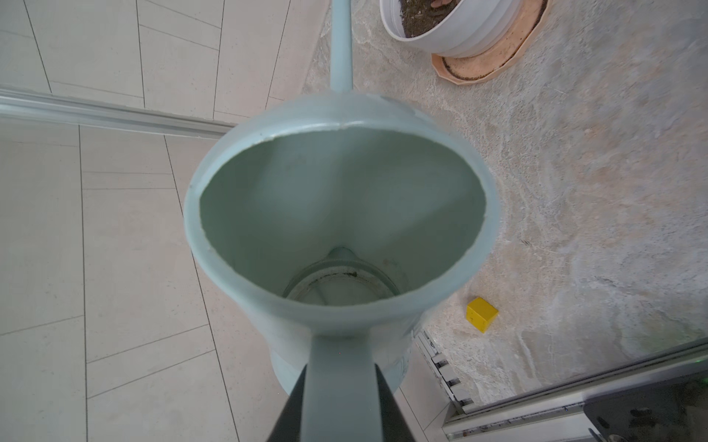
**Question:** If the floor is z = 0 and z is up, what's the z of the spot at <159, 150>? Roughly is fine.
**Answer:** 30 cm.

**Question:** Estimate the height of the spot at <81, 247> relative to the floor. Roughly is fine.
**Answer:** 41 cm.

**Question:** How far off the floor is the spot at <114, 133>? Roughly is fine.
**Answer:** 36 cm.

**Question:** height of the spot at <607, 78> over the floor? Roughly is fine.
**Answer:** 0 cm.

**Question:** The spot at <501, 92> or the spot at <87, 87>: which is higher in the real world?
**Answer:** The spot at <87, 87>.

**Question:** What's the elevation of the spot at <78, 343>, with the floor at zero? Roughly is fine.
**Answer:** 42 cm.

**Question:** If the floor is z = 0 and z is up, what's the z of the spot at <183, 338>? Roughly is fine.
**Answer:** 32 cm.

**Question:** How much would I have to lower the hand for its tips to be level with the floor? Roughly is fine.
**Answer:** 30 cm.

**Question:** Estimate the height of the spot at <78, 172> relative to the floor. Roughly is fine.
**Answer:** 41 cm.

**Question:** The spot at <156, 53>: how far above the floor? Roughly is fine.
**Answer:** 29 cm.

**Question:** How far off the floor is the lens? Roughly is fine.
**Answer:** 36 cm.

